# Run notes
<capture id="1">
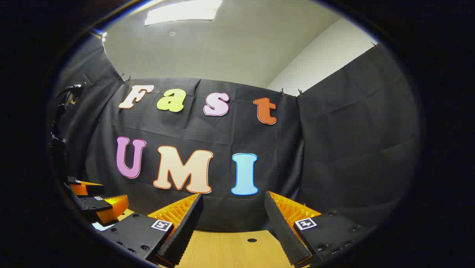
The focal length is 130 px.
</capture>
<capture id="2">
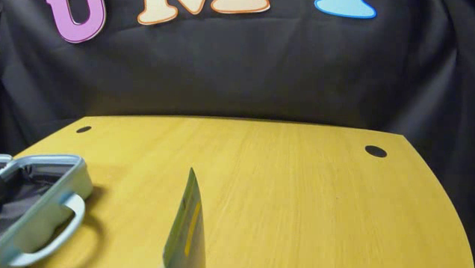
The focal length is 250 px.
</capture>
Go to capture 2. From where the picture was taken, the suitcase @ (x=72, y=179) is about 32 cm away.
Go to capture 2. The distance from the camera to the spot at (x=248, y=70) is 66 cm.
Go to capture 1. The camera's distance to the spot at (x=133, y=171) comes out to 57 cm.
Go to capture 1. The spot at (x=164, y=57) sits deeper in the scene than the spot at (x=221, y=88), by 60 cm.
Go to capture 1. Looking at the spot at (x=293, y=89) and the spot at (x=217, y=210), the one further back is the spot at (x=293, y=89).
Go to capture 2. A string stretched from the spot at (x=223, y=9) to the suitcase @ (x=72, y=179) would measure 60 cm.
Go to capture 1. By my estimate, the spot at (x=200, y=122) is 86 cm from the camera.
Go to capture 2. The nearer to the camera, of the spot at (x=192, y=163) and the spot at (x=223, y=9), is the spot at (x=192, y=163).
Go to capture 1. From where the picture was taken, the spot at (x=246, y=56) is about 175 cm away.
